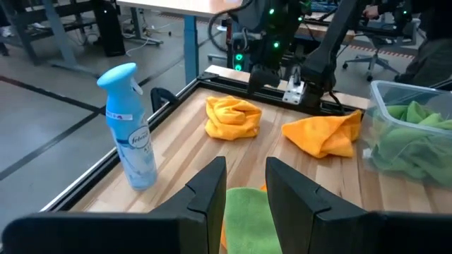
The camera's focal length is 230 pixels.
To have my jaws aim straight at the green towel @ [250, 231], which way in my camera view: up or down? Use a full sentence. -> To point straight at the green towel @ [250, 231], the robot's hand shifts in its camera picture down.
Relative to the hand, does the white-and-blue bottle fall on the left or right? Use a full sentence. -> The side of the gripper that the white-and-blue bottle is on is the left.
How much more must the gripper move forward for its fingers to be level with the green towel @ [250, 231]? Use a full sentence. -> Depth-wise, along the approach, the green towel @ [250, 231] lies in front of the fingers by 6.8 inches.
